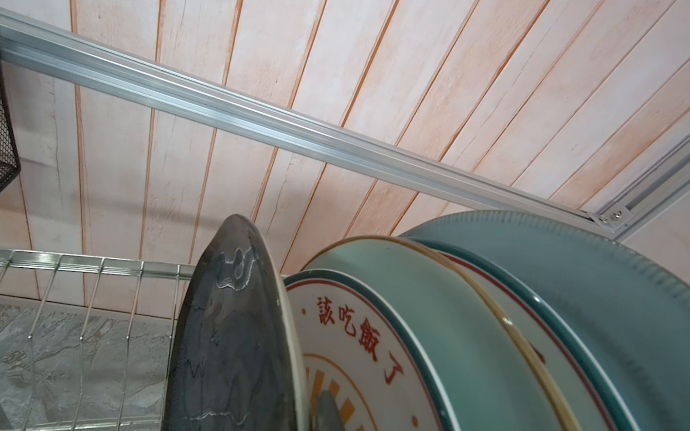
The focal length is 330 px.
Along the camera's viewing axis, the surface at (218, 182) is 403 mm out.
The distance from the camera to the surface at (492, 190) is 451 mm.
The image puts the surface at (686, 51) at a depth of 409 mm.
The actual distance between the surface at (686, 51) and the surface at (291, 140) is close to 433 mm.
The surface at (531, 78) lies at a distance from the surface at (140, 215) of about 501 mm.
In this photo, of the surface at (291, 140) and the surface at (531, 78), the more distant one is the surface at (531, 78).
